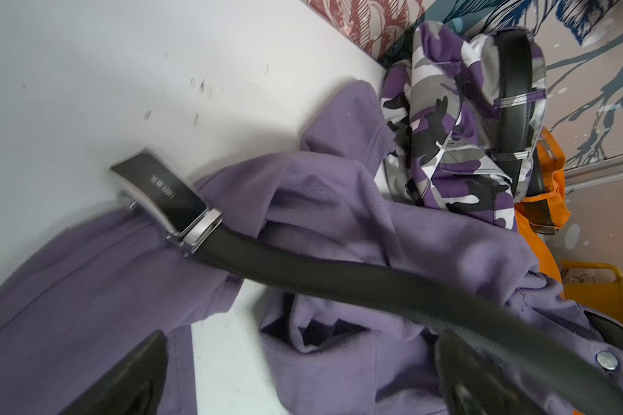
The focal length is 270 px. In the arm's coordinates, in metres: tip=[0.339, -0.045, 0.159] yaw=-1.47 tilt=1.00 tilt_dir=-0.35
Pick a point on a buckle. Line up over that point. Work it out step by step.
Buckle: pixel (165, 198)
Spot straight below the gripper: (194, 324)
Gap right in the image ≈ -0.042 m
Gap up in the image ≈ 0.075 m
Image right, in the arm's axes = (cos(yaw), sin(yaw)) = (cos(-1.47), sin(-1.47)) = (0.101, -0.995)
Image up, in the arm's axes = (-sin(yaw), cos(yaw)) = (0.995, 0.101)
Move = gap right × image right + gap up × image up = -0.042 × (0.101, -0.995) + 0.075 × (0.995, 0.101) = (0.070, 0.049) m
New position = tip + move = (0.339, -0.045) + (0.070, 0.049) = (0.409, 0.004) m
Length of the move = √(0.070² + 0.049²) = 0.085 m
Lined up already (within 0.02 m)? 0.085 ≥ 0.02, so no
